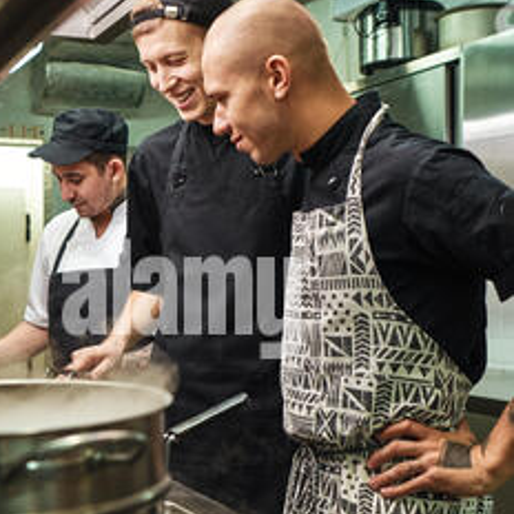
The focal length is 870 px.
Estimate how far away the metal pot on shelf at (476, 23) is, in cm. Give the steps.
Opposite edges: (439, 20), (505, 9)
Physical size ≈ 24.7 cm
Apparent size = sqrt((505 - 439)^2 + (20 - 9)^2) = 67 px
Depth = focal length * physical size / apparent size = 870 * 24.7 / 67 = 320.7 cm
